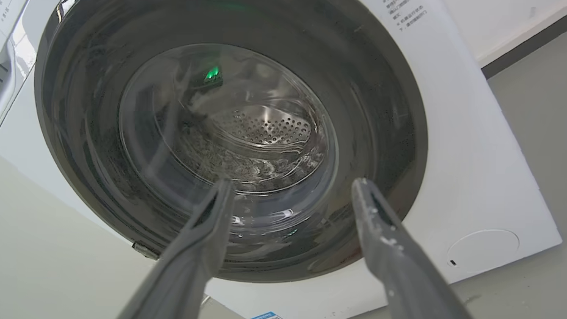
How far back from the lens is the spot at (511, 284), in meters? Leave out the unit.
0.490
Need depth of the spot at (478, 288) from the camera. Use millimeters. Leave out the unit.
522
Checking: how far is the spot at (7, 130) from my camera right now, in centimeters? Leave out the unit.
45.1
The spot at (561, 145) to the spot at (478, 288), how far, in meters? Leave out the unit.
0.348
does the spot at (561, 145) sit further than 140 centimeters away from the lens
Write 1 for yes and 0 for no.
0
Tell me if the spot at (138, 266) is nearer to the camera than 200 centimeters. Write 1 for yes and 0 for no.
1
